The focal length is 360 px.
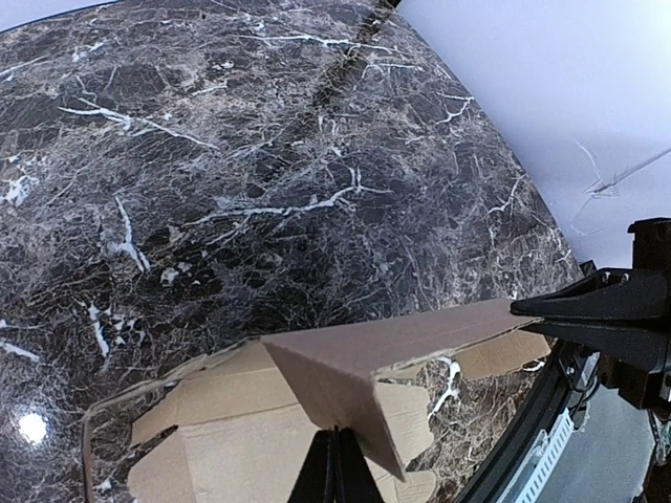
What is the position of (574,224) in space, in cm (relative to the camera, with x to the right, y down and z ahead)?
(50.6, -5.8, 61.4)

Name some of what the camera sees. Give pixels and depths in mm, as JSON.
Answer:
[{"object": "blank", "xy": [231, 419], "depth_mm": 225}]

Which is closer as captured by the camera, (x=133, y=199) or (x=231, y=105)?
(x=133, y=199)

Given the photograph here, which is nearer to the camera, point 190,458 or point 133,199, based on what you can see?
point 190,458

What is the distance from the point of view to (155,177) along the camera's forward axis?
0.28 m

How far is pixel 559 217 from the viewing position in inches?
24.87

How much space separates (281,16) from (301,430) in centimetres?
52.1

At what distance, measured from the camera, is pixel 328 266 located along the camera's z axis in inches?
12.93

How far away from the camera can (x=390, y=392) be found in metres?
0.30

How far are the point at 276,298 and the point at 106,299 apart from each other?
0.452 feet

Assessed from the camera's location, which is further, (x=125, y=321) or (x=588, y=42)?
(x=588, y=42)

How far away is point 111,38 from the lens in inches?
12.21

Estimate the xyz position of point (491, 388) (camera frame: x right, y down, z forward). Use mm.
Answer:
(189, 155, 363)

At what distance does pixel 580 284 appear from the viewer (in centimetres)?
16.3

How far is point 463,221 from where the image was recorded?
17.35 inches

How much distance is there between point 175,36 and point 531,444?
666 millimetres

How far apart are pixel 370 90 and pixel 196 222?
12.29 inches

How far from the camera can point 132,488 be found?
0.19 meters
